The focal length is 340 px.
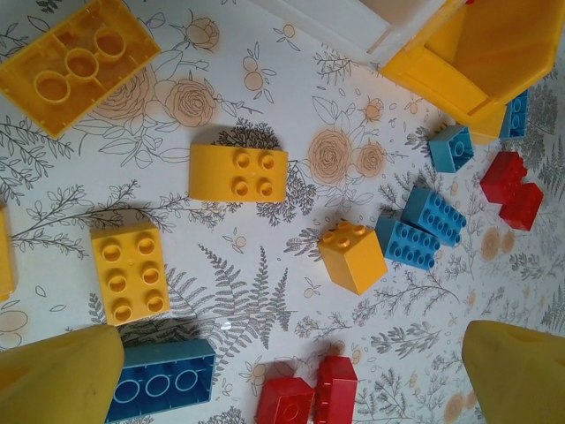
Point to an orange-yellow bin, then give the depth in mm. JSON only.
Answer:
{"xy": [477, 62], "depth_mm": 290}

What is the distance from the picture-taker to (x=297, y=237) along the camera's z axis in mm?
250

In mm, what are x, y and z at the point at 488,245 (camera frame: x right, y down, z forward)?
(234, 37, 393)

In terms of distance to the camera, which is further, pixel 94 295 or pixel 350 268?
pixel 350 268

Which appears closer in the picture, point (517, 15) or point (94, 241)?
point (94, 241)

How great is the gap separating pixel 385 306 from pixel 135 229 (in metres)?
0.231

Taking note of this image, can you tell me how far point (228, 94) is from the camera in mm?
207

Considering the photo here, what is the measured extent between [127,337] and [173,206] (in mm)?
81

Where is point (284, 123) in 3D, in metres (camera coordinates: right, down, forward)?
(-0.001, -0.060, 0.231)

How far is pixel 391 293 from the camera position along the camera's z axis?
0.316 meters

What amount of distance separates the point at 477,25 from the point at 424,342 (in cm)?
30.5

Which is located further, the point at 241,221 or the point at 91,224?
the point at 241,221

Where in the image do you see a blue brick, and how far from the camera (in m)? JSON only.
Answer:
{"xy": [163, 382], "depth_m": 0.194}

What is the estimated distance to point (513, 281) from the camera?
17.34 inches

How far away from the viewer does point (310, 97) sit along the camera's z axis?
9.37 inches

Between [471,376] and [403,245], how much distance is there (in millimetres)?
201

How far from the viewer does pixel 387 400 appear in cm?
34.0

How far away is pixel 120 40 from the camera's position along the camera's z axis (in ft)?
0.514

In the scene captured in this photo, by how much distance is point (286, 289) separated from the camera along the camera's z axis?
0.828 ft
